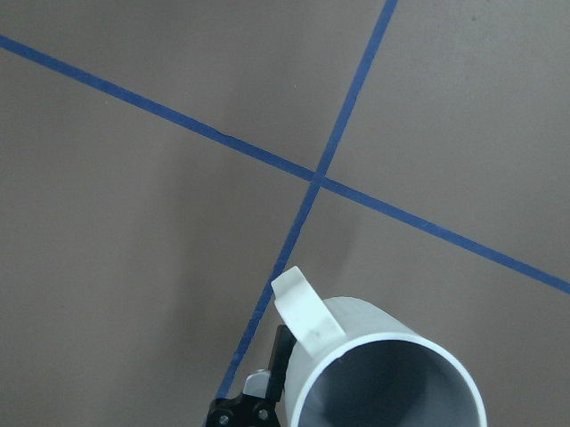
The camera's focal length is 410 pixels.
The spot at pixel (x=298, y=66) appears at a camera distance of 0.346 metres.
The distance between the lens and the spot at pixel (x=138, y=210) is 0.357 metres.
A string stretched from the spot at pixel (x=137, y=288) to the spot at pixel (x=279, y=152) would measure 0.173 metres.
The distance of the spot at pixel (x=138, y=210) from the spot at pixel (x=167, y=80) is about 0.113 metres.
